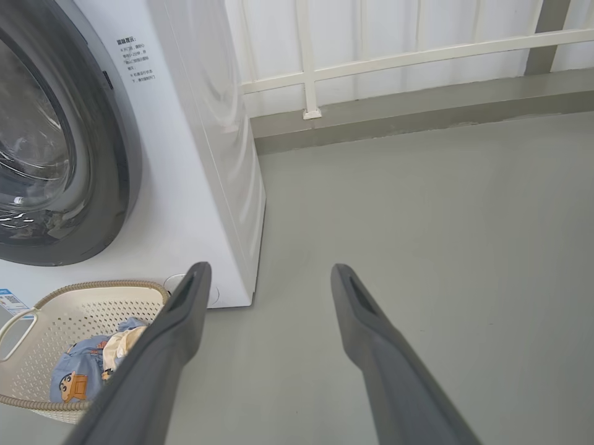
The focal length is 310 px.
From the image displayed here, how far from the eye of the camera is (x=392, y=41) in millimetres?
1064

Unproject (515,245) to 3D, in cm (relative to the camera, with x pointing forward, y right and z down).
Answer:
(65.5, 43.4, 4.5)

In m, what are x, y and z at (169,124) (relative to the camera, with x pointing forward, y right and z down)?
(0.368, -0.160, -0.124)

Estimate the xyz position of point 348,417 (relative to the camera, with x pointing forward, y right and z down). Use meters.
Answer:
(0.443, 0.072, 0.277)

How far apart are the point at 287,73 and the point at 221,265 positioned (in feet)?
2.809

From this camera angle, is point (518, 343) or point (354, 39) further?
point (354, 39)

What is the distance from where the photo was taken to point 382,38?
3.471ft

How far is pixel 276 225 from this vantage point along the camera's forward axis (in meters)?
0.816

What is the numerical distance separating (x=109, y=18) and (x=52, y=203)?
28.7cm

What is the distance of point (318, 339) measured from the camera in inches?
21.40

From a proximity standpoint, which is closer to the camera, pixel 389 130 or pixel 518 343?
pixel 518 343

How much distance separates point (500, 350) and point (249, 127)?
65.6cm

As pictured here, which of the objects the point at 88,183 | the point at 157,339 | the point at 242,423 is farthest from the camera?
the point at 242,423

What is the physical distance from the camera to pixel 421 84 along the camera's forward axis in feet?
4.059

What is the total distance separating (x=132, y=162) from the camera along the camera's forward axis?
361 mm

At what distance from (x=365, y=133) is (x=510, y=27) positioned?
55.0cm

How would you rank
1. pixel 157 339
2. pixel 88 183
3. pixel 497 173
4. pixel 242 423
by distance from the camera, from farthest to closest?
pixel 497 173 → pixel 242 423 → pixel 88 183 → pixel 157 339

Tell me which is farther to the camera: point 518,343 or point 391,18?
point 391,18

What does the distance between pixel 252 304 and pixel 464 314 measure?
378 millimetres

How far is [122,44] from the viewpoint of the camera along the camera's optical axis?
1.022 feet

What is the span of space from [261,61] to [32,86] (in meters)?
0.848

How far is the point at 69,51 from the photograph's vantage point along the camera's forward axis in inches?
10.74

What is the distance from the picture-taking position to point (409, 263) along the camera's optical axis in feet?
2.147
